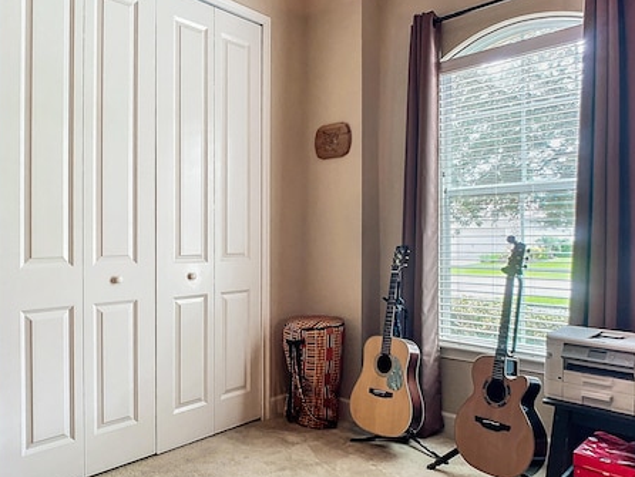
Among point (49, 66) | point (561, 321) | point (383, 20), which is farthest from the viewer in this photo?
point (383, 20)

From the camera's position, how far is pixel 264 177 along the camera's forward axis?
320 centimetres

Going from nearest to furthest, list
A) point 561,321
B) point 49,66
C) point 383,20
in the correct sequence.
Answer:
1. point 49,66
2. point 561,321
3. point 383,20

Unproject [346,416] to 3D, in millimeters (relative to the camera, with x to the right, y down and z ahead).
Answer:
(169, 1059, 3241)

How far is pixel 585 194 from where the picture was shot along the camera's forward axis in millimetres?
2414

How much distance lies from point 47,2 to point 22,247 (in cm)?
103

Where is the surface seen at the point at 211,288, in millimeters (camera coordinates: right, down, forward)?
(-581, 271, 2913)

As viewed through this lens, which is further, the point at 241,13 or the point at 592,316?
the point at 241,13

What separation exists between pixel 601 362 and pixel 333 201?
172 cm

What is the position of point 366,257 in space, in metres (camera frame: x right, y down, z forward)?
(0.29, 0.11, 3.23)

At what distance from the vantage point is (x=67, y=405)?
227 centimetres

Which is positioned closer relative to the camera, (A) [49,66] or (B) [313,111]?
(A) [49,66]

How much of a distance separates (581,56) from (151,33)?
203 cm

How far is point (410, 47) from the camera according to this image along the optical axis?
121 inches

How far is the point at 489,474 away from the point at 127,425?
1.63m

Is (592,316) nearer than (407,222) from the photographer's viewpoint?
Yes

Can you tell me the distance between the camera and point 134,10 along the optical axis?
2.51 meters

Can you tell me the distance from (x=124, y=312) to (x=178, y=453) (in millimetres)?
767

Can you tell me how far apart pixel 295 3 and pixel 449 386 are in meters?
2.49

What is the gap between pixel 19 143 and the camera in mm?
2101

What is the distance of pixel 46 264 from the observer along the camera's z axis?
2190mm

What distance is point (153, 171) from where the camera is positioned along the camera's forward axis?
260 centimetres

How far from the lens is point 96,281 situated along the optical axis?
7.76ft
